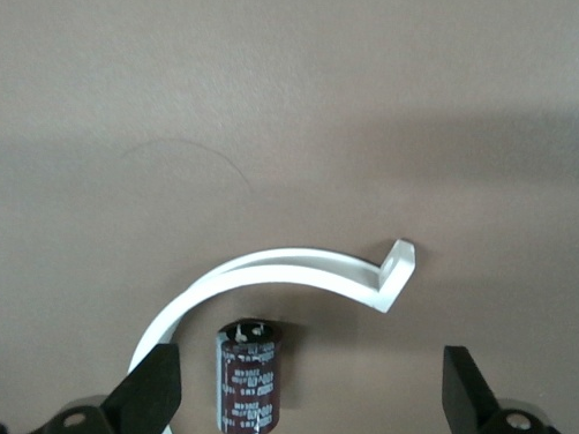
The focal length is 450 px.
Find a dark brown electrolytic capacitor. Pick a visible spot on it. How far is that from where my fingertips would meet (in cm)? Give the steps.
Where the fingertips would meet: pixel (311, 370), depth ≈ 16.4 cm
Dark brown electrolytic capacitor: pixel (249, 378), depth ≈ 19.9 cm
Forward = object depth − fingertip depth = 19.9 − 16.4 = 3.5 cm
Right of the fingertips ≈ -3.0 cm
Down from the fingertips ≈ 1.7 cm
Straight-line distance = √(forward² + right² + down²) = √(3.5² + (-3.0)² + 1.7²) = 4.9 cm
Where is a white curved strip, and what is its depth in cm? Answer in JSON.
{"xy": [301, 264], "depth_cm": 19.4}
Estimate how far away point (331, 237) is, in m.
0.21
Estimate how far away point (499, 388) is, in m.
0.22
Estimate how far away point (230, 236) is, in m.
0.21
